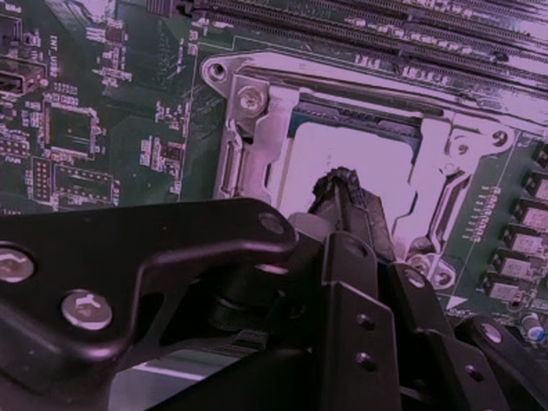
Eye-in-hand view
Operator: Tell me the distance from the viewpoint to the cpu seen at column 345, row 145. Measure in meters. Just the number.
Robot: 0.178
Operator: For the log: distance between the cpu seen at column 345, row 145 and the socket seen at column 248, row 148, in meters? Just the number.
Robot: 0.032
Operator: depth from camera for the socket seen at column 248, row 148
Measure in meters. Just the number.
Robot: 0.183
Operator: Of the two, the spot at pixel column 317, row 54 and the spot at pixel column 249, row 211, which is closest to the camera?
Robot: spot at pixel column 249, row 211
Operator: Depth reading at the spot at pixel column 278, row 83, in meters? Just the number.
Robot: 0.175
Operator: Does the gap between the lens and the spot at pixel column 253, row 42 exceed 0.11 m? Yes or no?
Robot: Yes
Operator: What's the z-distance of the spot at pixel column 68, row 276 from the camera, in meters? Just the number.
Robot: 0.078
